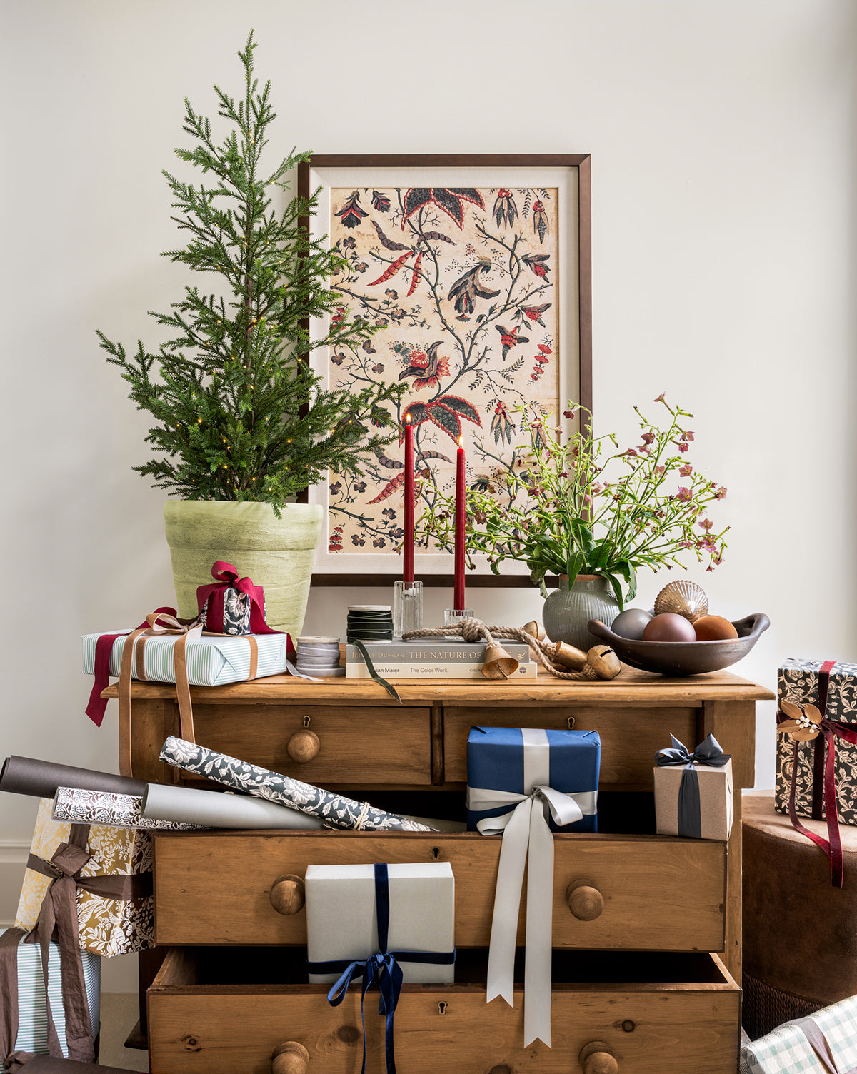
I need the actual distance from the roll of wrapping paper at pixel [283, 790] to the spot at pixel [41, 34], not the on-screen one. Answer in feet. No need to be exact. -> 5 ft
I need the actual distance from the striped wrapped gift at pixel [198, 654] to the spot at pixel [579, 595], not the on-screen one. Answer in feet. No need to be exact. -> 2 ft
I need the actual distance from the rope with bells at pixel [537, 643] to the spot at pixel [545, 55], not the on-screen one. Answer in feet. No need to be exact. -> 4 ft
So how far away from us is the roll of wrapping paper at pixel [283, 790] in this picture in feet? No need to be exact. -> 4 ft or so.
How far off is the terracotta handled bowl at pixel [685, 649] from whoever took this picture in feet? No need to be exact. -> Close to 4 ft.
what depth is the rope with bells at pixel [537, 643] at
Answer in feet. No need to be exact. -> Approximately 5 ft.
